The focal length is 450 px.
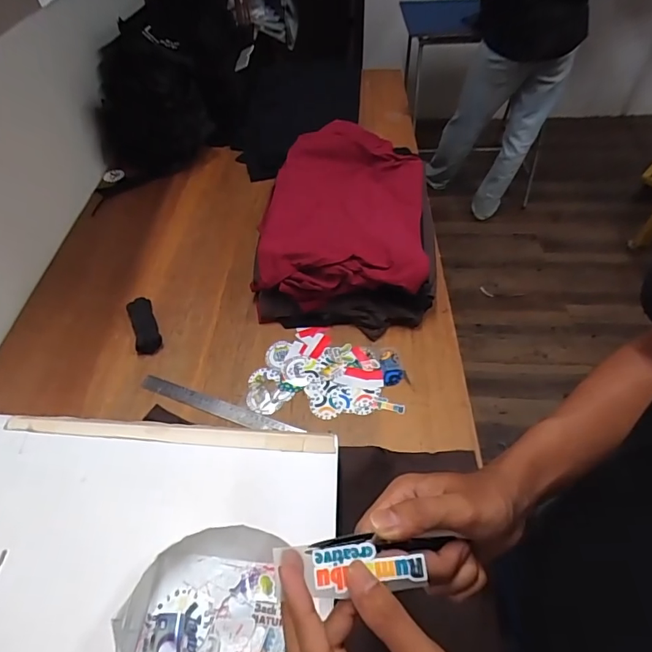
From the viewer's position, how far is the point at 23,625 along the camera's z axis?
462mm

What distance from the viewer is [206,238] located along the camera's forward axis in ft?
3.475

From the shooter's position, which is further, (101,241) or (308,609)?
(101,241)

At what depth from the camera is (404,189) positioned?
1.078 m

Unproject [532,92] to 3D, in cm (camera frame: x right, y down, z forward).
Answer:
(81.4, -92.7, 176.5)

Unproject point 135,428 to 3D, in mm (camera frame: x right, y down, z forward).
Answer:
(-248, 131, 585)

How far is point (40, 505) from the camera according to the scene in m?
0.521

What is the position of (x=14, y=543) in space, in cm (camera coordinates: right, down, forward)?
(-34.3, 23.8, 49.9)

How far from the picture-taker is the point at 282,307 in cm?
87.6

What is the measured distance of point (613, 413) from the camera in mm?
395

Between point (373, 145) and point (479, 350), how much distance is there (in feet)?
3.325

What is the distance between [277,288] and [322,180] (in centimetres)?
37.5

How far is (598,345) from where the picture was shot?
1.824 meters

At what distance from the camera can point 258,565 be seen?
0.489 m

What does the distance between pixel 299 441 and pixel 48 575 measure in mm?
303

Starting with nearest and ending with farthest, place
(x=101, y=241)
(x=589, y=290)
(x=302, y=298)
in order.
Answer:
1. (x=302, y=298)
2. (x=101, y=241)
3. (x=589, y=290)

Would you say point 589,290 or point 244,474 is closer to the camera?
point 244,474

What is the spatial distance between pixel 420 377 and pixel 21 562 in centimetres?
62.2

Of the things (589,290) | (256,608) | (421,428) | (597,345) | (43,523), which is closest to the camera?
(256,608)

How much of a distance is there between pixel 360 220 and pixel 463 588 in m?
0.739

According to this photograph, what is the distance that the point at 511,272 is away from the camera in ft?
6.783

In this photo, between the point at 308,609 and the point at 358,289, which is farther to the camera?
the point at 358,289

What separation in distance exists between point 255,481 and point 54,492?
236 mm
